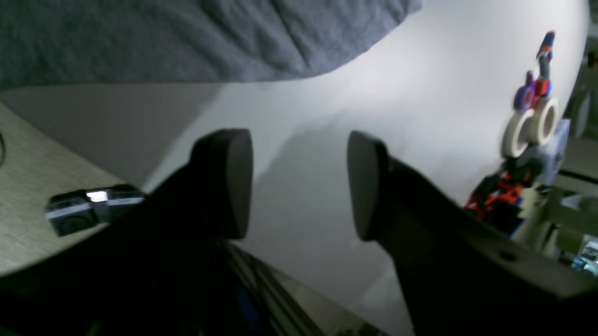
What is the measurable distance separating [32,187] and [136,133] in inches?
32.55

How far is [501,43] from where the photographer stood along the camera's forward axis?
0.479 metres

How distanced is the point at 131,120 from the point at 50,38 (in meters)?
0.058

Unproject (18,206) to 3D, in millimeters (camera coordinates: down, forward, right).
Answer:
(106, 699, -782)

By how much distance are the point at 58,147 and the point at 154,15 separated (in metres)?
0.806

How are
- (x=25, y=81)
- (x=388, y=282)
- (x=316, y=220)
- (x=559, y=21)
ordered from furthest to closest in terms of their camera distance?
(x=559, y=21), (x=388, y=282), (x=316, y=220), (x=25, y=81)

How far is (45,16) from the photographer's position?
14.0 centimetres

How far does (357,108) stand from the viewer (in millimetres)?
299

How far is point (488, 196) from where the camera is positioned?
0.610 metres

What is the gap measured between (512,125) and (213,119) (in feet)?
2.350

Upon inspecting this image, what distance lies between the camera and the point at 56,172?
0.728m

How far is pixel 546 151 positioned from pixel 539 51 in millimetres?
282

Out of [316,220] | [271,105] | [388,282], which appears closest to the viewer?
[271,105]

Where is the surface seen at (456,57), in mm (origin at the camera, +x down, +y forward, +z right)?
(-173, 398, 244)

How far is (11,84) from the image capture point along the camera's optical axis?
138 mm

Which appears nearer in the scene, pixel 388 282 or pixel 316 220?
pixel 316 220

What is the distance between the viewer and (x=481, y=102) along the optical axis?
1.641 ft

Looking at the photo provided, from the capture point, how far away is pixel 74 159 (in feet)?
2.441

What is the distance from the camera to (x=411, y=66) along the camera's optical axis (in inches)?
13.30

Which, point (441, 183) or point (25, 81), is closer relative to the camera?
point (25, 81)

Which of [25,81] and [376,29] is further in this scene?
[376,29]

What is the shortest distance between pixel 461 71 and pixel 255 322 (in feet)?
2.360

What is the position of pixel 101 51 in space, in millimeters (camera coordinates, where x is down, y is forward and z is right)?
(-72, 156, -122)
